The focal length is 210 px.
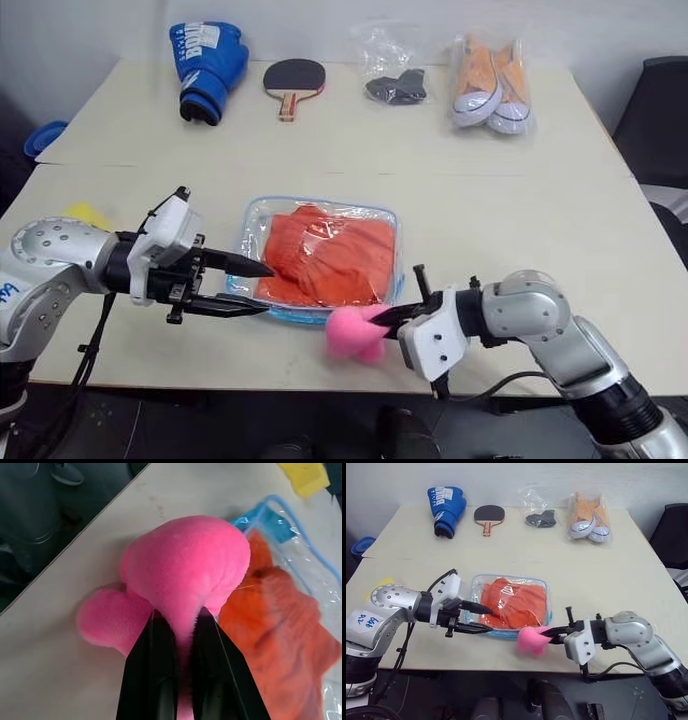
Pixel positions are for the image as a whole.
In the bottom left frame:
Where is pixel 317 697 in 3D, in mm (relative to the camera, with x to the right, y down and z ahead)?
(139, 99, 193)

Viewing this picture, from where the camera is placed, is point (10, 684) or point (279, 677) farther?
point (279, 677)

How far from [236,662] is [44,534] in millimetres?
358

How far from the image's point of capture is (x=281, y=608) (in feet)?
0.656

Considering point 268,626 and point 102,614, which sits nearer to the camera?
point 102,614

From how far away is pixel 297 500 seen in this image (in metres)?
0.398

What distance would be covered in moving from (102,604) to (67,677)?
40mm

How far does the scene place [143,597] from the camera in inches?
3.52

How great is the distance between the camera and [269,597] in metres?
0.193

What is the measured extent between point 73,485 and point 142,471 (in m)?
0.914

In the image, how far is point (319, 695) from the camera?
19.8 centimetres

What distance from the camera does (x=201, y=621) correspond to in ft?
0.235

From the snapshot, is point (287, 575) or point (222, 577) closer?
point (222, 577)

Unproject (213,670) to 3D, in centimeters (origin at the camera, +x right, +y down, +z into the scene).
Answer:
(1.3, 2.3, 6.1)

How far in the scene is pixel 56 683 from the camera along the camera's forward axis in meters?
0.101

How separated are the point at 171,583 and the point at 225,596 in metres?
0.030

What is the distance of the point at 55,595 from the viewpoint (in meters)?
0.113
